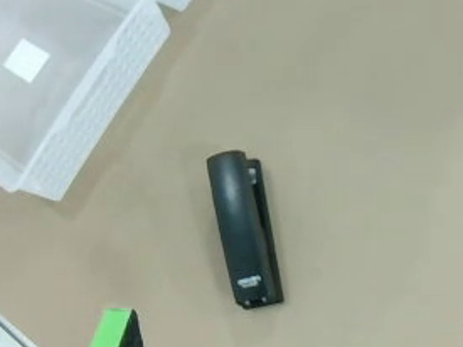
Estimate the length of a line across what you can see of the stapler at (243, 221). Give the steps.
Physical size ≈ 11.8 cm
Edge pixels: (231, 150), (258, 308)
Apparent size = sqrt((258 - 231)^2 + (308 - 150)^2) = 160 px
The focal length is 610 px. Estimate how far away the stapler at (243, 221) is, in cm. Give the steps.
Distance = focal length * physical size / apparent size = 610 * 11.8 / 160 = 45.0 cm
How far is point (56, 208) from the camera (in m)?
0.529
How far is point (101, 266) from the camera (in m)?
0.499
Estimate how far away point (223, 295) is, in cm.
47.0
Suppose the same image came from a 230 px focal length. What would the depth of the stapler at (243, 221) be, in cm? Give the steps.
Distance = focal length * physical size / apparent size = 230 * 11.8 / 160 = 17.0 cm
